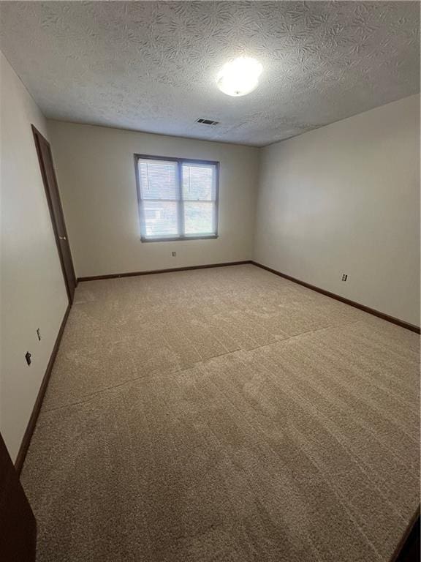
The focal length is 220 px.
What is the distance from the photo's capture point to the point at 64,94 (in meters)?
2.46

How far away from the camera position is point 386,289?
2869 mm

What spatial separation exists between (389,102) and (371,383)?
121 inches

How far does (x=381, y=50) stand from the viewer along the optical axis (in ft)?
5.47

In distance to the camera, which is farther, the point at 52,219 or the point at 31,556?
the point at 52,219

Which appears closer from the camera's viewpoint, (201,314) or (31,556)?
(31,556)

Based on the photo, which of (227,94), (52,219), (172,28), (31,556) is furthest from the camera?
(52,219)

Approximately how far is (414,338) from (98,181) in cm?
497

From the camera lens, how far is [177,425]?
1.50 m

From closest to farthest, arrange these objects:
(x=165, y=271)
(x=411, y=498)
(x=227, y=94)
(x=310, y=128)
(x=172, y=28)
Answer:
(x=411, y=498) < (x=172, y=28) < (x=227, y=94) < (x=310, y=128) < (x=165, y=271)

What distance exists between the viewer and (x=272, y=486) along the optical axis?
1181mm

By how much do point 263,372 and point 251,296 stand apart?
171cm

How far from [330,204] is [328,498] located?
3483 millimetres

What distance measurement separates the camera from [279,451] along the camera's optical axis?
4.42 ft

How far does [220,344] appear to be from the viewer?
2365 mm

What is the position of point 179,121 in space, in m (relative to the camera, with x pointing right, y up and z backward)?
(-0.45, 2.31, -3.22)

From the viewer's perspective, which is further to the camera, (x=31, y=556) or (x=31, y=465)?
(x=31, y=465)

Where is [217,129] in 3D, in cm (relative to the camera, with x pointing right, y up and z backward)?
(11, 242, -355)

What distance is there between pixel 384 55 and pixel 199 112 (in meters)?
1.94

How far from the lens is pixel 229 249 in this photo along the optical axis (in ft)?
17.0

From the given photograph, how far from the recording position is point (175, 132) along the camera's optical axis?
380 centimetres

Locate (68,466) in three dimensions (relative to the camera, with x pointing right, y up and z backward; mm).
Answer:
(-803, -1047, -1257)

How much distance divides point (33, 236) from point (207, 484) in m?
2.34
